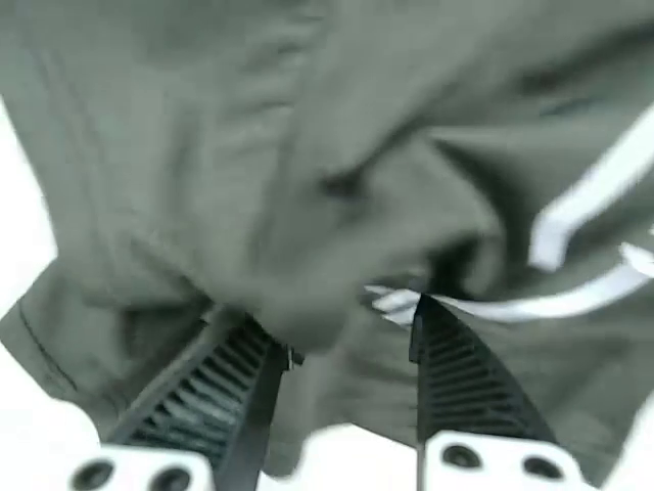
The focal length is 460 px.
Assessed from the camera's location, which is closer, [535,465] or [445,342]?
[535,465]

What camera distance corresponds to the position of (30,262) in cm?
16.4

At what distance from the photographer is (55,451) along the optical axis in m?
0.209

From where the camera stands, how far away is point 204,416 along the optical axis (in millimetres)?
86

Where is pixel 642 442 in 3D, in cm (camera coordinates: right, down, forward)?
(15.2, 9.4, 22.0)

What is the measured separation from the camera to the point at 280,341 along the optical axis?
0.118m

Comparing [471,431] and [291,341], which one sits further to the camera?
[291,341]

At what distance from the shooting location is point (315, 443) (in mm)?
211

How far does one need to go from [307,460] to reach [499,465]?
0.162 m

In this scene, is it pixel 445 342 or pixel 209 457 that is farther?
pixel 445 342

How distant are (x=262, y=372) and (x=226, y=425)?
17mm

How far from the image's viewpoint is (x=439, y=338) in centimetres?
10.8

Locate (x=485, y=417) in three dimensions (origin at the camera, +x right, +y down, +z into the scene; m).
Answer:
(0.029, 0.031, 0.084)

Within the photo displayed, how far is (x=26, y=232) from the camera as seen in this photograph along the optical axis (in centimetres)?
15.8

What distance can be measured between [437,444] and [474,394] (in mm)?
18

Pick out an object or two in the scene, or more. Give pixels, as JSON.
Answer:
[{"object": "shirt", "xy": [306, 153]}]

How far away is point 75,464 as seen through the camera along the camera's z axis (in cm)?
7.2

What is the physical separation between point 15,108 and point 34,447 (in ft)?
0.505
